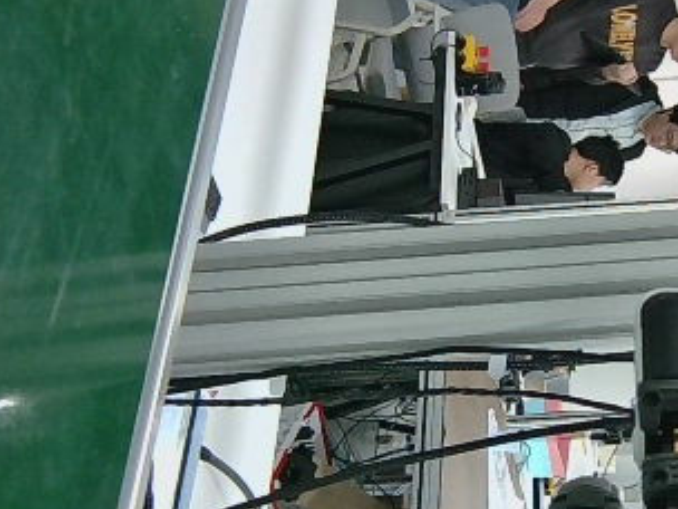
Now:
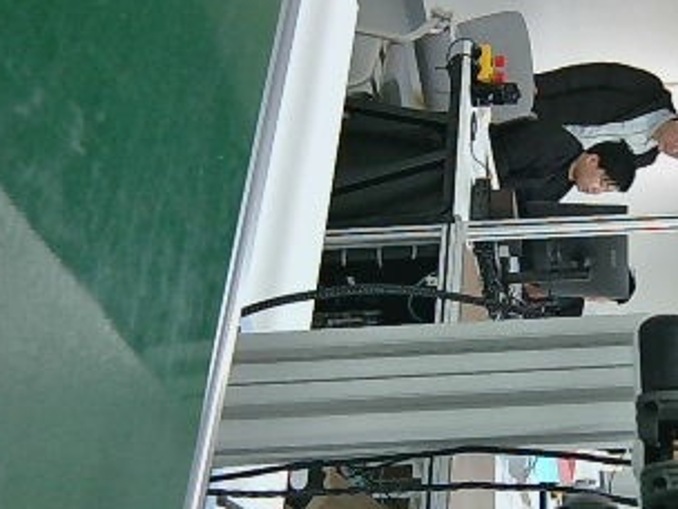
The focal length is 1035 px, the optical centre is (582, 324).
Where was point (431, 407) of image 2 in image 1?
[414, 307]
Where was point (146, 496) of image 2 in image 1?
[116, 325]
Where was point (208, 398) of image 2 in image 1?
[182, 254]
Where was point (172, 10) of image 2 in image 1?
out of view
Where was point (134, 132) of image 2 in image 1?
out of view
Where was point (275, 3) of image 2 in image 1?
out of view
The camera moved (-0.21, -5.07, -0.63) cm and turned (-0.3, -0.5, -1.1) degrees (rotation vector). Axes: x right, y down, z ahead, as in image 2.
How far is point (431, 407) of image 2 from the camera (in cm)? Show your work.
In image 1: (414, 307)
Lens distortion: small
Corrected for the turn = (414, 307) rotated by (0.3, 0.5, 1.1) degrees = (424, 298)
Disparity in y = 298 - 407 = -109 px
Pixels from centre = 298 - 324 = -26 px
Depth = (focal length · move down - pixels from centre · move ahead) / disparity = (1035 · (-5.07) - (-26) · (-0.63)) / (-109) = (-5247.45 - 16.38) / (-109) = -5263.83 / (-109) = 48.3 cm
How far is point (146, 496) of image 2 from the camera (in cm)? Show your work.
In image 1: (116, 325)
Lens distortion: small
Corrected for the turn = (116, 325) rotated by (0.3, 0.5, 1.1) degrees = (127, 311)
Disparity in y = 311 - 496 = -185 px
Pixels from centre = 311 - 324 = -13 px
Depth = (focal length · move down - pixels from centre · move ahead) / disparity = (1035 · (-5.07) - (-13) · (-0.63)) / (-185) = (-5247.45 - 8.19) / (-185) = -5255.64 / (-185) = 28.4 cm
